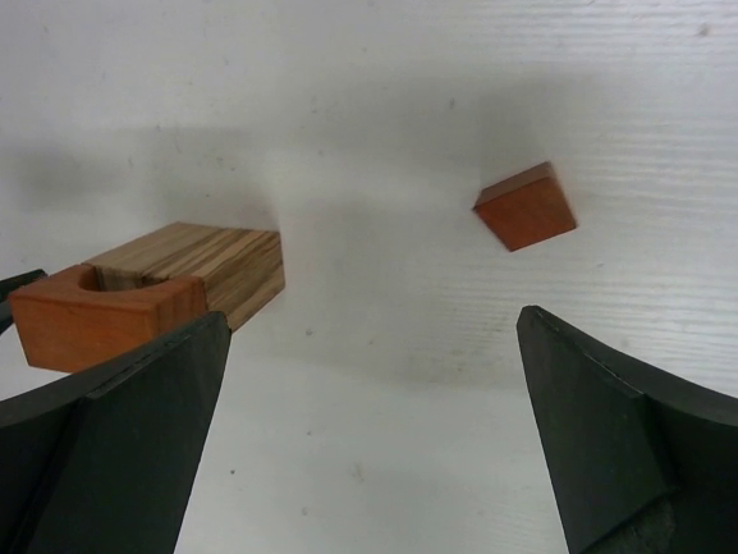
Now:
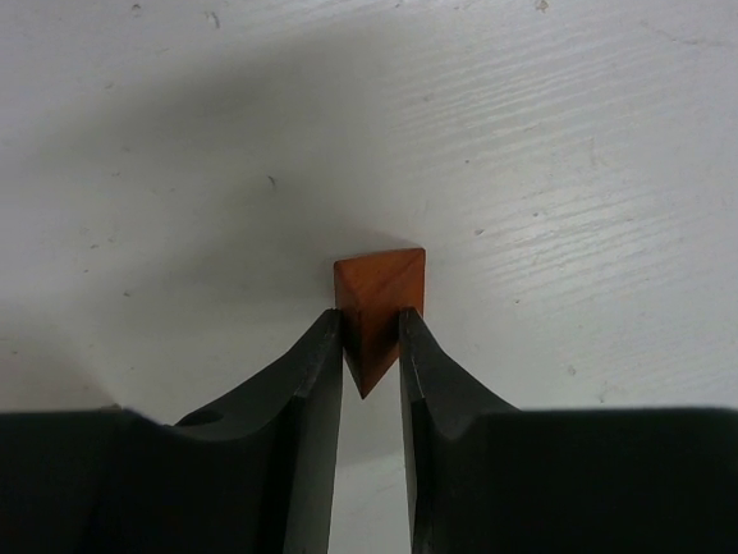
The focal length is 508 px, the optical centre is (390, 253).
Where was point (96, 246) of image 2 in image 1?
[317, 110]
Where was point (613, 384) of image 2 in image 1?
hidden
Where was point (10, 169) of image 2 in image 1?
[288, 39]
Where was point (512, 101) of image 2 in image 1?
[655, 100]
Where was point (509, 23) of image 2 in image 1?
[675, 38]
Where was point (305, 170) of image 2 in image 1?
[479, 103]
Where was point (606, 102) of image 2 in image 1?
[735, 125]
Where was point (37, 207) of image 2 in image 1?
[292, 71]
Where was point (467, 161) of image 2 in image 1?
[602, 136]
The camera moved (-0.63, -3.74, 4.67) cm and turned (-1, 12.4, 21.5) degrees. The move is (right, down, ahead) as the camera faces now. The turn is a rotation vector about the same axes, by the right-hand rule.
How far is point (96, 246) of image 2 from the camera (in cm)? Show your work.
In image 1: (317, 110)
Lens distortion: small
Without the rotation = (317, 110) rotated by (1, -12.4, -21.5) degrees = (147, 151)
Shift in y = 151 - 246 = -95 px
Pixels from centre = 151 - 253 = -102 px
Depth = (focal length × move down - pixels from centre × move ahead) / shift = (508 × (-3.74) - (-102) × 4.67) / (-95) = (-1899.92 - (-476.34)) / (-95) = -1423.58 / (-95) = 15.0 cm
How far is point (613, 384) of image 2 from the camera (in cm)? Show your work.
In image 1: hidden, so can't triangulate
Depth by eye ≈ 18.4 cm
